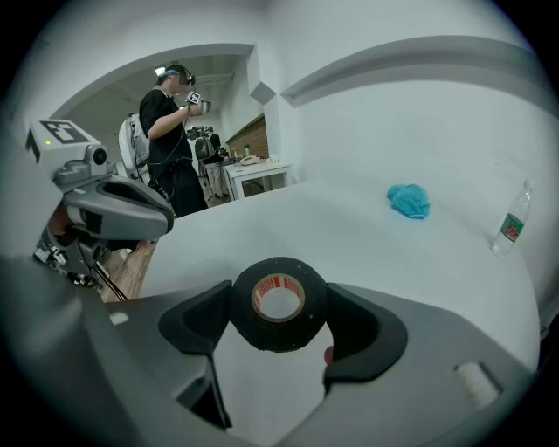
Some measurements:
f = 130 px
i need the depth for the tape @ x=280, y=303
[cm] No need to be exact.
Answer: 17 cm, roughly.
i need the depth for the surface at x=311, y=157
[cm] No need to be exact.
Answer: 121 cm, roughly.
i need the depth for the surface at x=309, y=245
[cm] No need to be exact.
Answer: 27 cm, roughly.
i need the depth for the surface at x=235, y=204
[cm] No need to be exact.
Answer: 48 cm, roughly.
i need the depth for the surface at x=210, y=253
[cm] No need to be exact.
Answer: 27 cm, roughly.
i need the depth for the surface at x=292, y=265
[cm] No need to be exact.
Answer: 11 cm, roughly.
